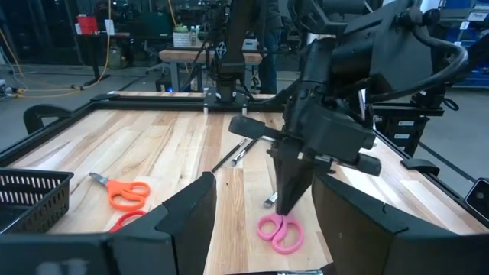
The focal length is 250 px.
Quick one: fingertip distance to the orange scissors located at (119, 188)? Reply in plain English. Distance from the claw tips to the orange scissors located at (119, 188) is estimated at 332 mm.
Does aligning the hand with the pink scissors located at (280, 221) involve moving right? yep
What distance along the pointing axis separates the jaws from the pink scissors located at (280, 221)? Reply in plain English. Along where the gripper points, the separation between its tips and the pink scissors located at (280, 221) is 173 mm.
